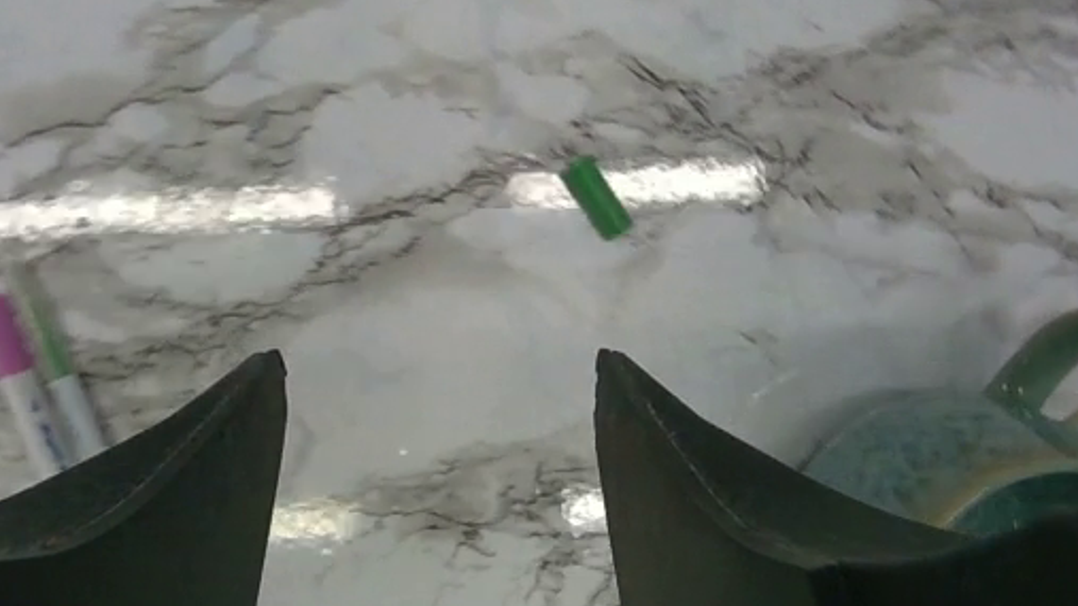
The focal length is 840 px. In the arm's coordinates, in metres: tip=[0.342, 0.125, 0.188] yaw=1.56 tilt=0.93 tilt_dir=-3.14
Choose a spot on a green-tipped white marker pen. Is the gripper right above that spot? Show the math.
Green-tipped white marker pen: pixel (49, 345)
Spot straight below the gripper: (464, 345)
Offset right in the picture: about -0.152 m
Offset up in the picture: about 0.001 m
Picture right, in the arm's axes = (cos(yaw), sin(yaw)) = (cos(1.56), sin(1.56)) = (0.011, 1.000)
Picture up, in the arm's axes = (-sin(yaw), cos(yaw)) = (-1.000, 0.011)
Move = offset right * picture right + offset up * picture up = -0.152 * (0.011, 1.000) + 0.001 * (-1.000, 0.011) = (-0.003, -0.152) m
Goal = tip + move = (0.342, 0.125) + (-0.003, -0.152) = (0.339, -0.027) m
Distance to move = sqrt((-0.003)^2 + (-0.152)^2) = 0.152 m
Lined up (within 0.02 m)? 0.152 >= 0.02, so no
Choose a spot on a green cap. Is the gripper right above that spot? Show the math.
Green cap: pixel (583, 179)
Spot straight below the gripper: (464, 345)
Offset right in the picture: about 0.044 m
Offset up in the picture: about 0.060 m
Picture right, in the arm's axes = (cos(yaw), sin(yaw)) = (cos(1.56), sin(1.56)) = (0.011, 1.000)
Picture up, in the arm's axes = (-sin(yaw), cos(yaw)) = (-1.000, 0.011)
Move = offset right * picture right + offset up * picture up = 0.044 * (0.011, 1.000) + 0.060 * (-1.000, 0.011) = (-0.060, 0.045) m
Goal = tip + move = (0.342, 0.125) + (-0.060, 0.045) = (0.282, 0.170) m
Distance to move = sqrt((-0.060)^2 + 0.045^2) = 0.075 m
Lined up (within 0.02 m)? 0.075 >= 0.02, so no
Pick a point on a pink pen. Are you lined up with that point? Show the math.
Pink pen: pixel (7, 354)
Spot straight below the gripper: (464, 345)
Offset right in the picture: about -0.167 m
Offset up in the picture: about -0.002 m
Picture right, in the arm's axes = (cos(yaw), sin(yaw)) = (cos(1.56), sin(1.56)) = (0.011, 1.000)
Picture up, in the arm's axes = (-sin(yaw), cos(yaw)) = (-1.000, 0.011)
Move = offset right * picture right + offset up * picture up = -0.167 * (0.011, 1.000) + (-0.002) * (-1.000, 0.011) = (0.000, -0.167) m
Goal = tip + move = (0.342, 0.125) + (0.000, -0.167) = (0.342, -0.042) m
Distance to move = sqrt(0.000^2 + (-0.167)^2) = 0.167 m
Lined up (within 0.02 m)? 0.167 >= 0.02, so no
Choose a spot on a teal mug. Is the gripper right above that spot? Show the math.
Teal mug: pixel (951, 460)
Spot straight below the gripper: (464, 345)
Offset right in the picture: about 0.141 m
Offset up in the picture: about -0.031 m
Picture right, in the arm's axes = (cos(yaw), sin(yaw)) = (cos(1.56), sin(1.56)) = (0.011, 1.000)
Picture up, in the arm's axes = (-sin(yaw), cos(yaw)) = (-1.000, 0.011)
Move = offset right * picture right + offset up * picture up = 0.141 * (0.011, 1.000) + (-0.031) * (-1.000, 0.011) = (0.033, 0.141) m
Goal = tip + move = (0.342, 0.125) + (0.033, 0.141) = (0.375, 0.266) m
Distance to move = sqrt(0.033^2 + 0.141^2) = 0.145 m
Lined up (within 0.02 m)? 0.145 >= 0.02, so no
